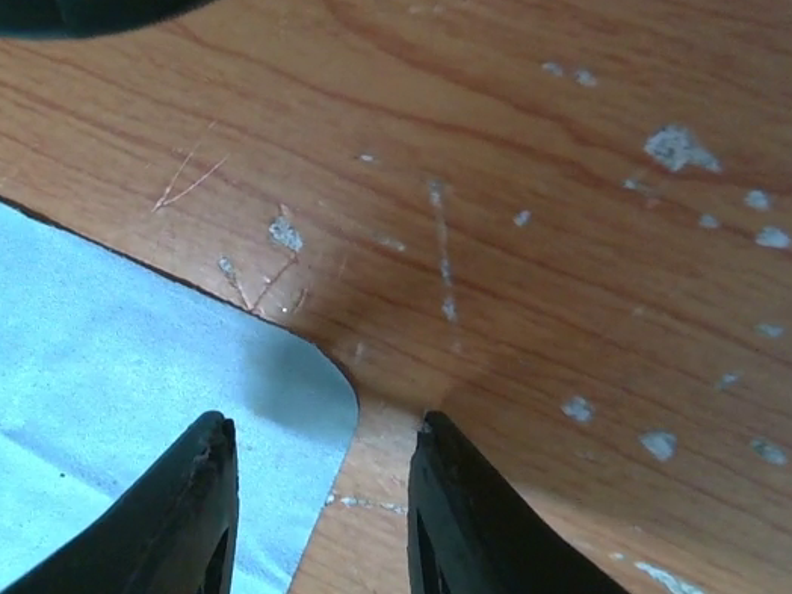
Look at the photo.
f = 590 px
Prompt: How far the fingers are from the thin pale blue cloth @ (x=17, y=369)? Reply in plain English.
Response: Distance from the claw tips to the thin pale blue cloth @ (x=17, y=369) is estimated at 2.6 in.

